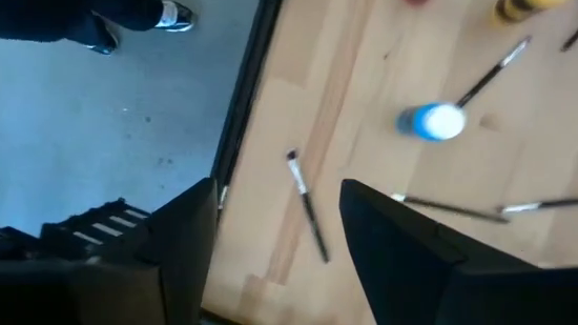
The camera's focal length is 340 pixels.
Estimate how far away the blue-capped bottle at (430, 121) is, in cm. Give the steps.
True size: about 3.2 cm
Edge pixels: (430, 103), (430, 141)
Size in the image = 141 - 103 = 38 px
Depth = focal length * true size / size in the image = 340 * 3.2 / 38 = 28.6 cm
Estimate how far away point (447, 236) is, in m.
0.068
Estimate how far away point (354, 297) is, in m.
0.387
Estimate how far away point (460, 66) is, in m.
0.357
